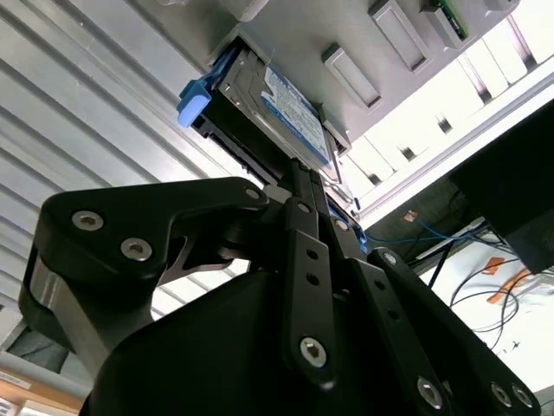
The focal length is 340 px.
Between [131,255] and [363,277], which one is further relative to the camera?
[363,277]

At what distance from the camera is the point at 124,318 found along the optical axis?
0.071m

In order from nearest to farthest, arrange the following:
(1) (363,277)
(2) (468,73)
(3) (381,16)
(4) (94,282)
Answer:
(4) (94,282) < (1) (363,277) < (3) (381,16) < (2) (468,73)

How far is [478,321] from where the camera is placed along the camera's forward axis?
59.75 inches

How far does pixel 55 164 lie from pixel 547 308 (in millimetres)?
1870

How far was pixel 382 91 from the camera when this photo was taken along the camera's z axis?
285mm

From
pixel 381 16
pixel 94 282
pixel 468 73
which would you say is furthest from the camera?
pixel 468 73

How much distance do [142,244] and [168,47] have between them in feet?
0.825

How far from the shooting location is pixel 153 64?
0.284m

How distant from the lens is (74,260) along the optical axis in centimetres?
6.9

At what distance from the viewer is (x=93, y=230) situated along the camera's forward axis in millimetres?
73

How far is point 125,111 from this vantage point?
1.004ft

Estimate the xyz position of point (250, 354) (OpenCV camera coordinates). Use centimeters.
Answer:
(-0.5, 2.9, 6.6)

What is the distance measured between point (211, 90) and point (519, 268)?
158.1 centimetres

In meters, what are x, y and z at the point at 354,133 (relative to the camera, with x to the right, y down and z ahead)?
(0.070, -0.065, 0.307)

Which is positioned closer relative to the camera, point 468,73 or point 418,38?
point 418,38

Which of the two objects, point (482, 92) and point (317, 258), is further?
point (482, 92)

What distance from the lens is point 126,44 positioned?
0.276 metres

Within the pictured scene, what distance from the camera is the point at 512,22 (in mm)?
265

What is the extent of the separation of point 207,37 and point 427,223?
129.4 centimetres

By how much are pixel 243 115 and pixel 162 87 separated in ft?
0.585

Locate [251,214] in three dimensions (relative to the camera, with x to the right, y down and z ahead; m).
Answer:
(-0.008, 0.003, 0.107)

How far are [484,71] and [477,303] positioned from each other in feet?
4.799
